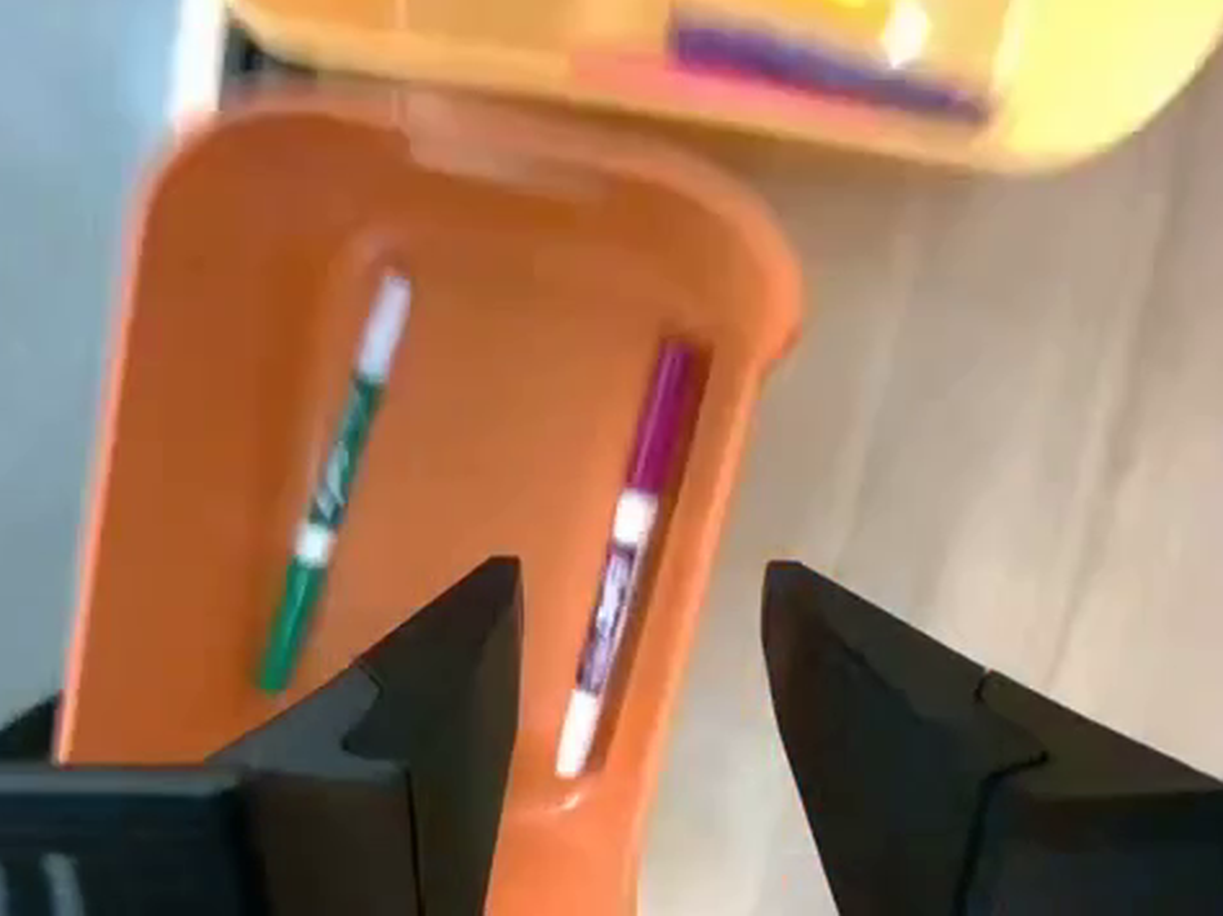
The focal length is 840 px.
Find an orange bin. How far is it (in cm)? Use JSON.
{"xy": [212, 375], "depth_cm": 21.1}
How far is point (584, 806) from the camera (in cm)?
25.7
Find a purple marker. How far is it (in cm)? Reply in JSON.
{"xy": [628, 545], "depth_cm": 24.2}
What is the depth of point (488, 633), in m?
0.082
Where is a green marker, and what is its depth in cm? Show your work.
Position in the image: (328, 491)
Opposite edges: (270, 692), (395, 280)
Apparent size = √((395 - 270)² + (692 - 280)²) = 431 px
Actual size ≈ 13.5 cm
Distance from the camera = focal length × actual size / apparent size = 840 × 13.5 / 431 = 26.3 cm
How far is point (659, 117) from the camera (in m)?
0.164
